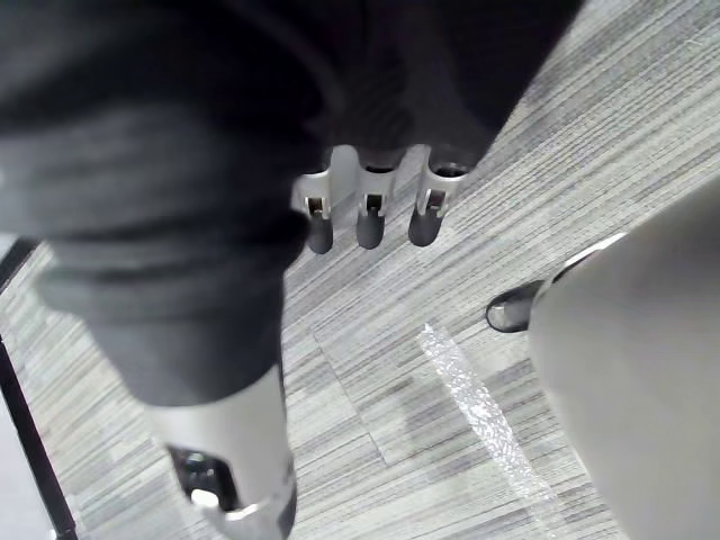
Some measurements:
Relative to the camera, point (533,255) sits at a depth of 0.55 metres.
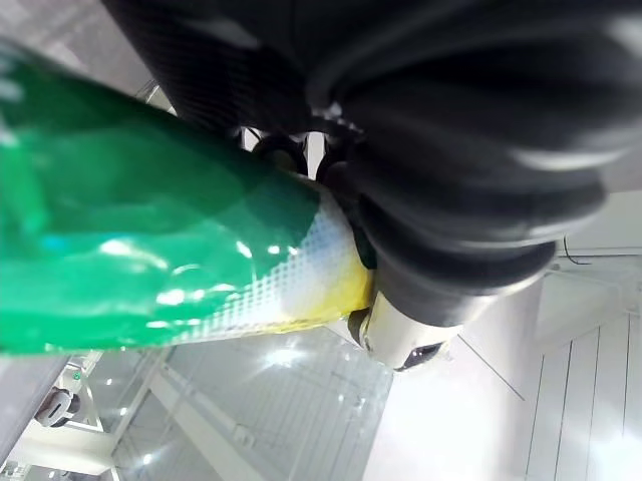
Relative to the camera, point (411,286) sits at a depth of 0.07 metres.
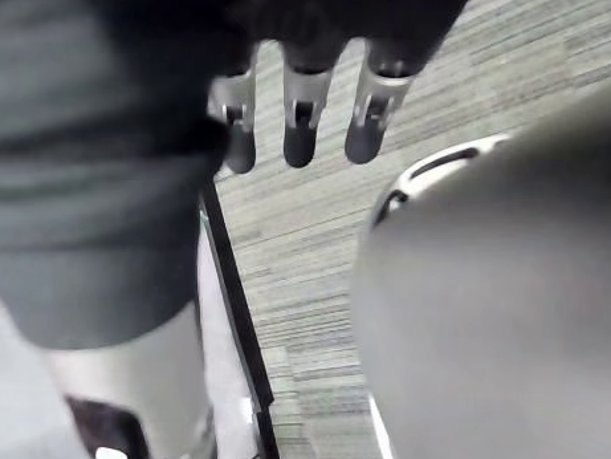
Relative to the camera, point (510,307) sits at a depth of 0.11 metres.
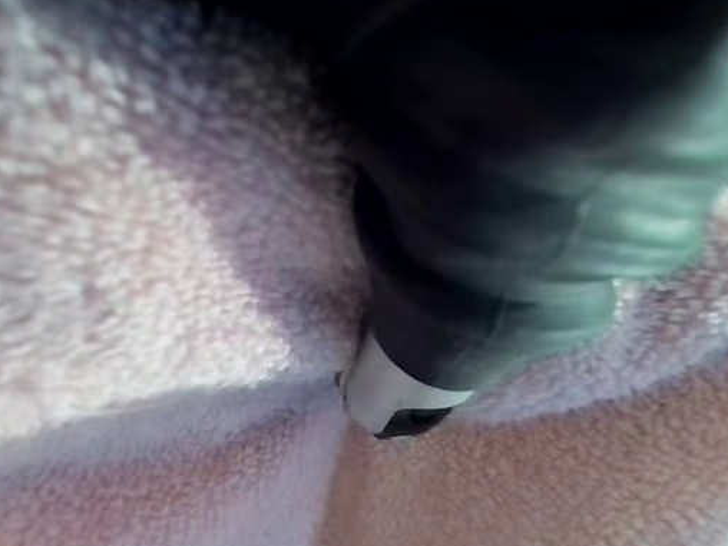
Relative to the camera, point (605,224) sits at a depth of 0.06 metres.
